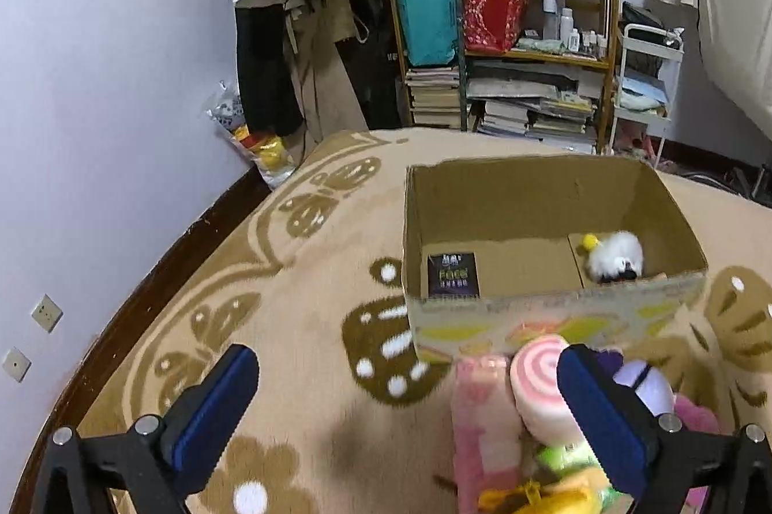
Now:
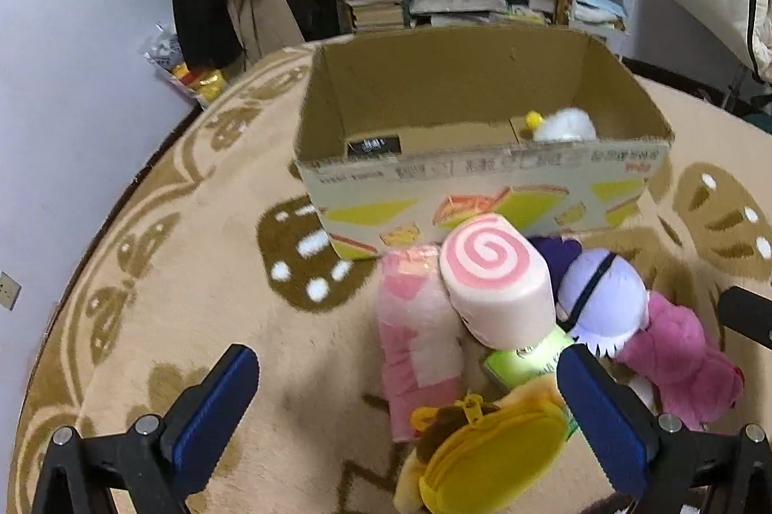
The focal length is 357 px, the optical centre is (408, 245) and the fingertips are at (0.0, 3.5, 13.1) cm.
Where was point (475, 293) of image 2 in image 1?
[538, 404]
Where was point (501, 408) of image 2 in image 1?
[553, 492]
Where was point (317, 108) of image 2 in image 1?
[411, 233]
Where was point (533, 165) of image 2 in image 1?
[593, 301]
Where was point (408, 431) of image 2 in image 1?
[472, 508]
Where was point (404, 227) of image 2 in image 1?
[480, 342]
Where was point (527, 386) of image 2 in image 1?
[573, 476]
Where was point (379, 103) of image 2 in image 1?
[456, 219]
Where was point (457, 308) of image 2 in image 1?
[521, 413]
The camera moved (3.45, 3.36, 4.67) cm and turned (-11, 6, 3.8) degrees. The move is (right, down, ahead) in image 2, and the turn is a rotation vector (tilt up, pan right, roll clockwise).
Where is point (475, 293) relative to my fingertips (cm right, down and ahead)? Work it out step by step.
Same point in image 1: (538, 404)
Lens distortion: too large to triangulate
Depth ≈ 18.5 cm
Right of the camera = (x − centre x) × depth ÷ focal length = (475 − 408) × 18.5 ÷ 357 = 3.5 cm
Down from the camera = (y − centre y) × depth ÷ focal length = (293 − 245) × 18.5 ÷ 357 = 2.5 cm
Offset = (right, down, depth) − fingertips = (3.5, 2.5, 18.5) − (0.0, 3.5, 13.1) = (3.5, -1.0, 5.4) cm
Would the fingertips close on that exact spot? no
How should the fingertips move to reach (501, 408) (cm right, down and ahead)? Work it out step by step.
Same point in image 1: (553, 492)
Lens distortion: too large to triangulate
Depth ≈ 15.2 cm
Right of the camera ≈ 4.4 cm
Down from the camera ≈ 7.7 cm
Offset = (right, down, depth) − fingertips = (4.4, 7.7, 15.2) − (0.0, 3.5, 13.1) = (4.4, 4.2, 2.1) cm
Would the fingertips close on that exact spot? no
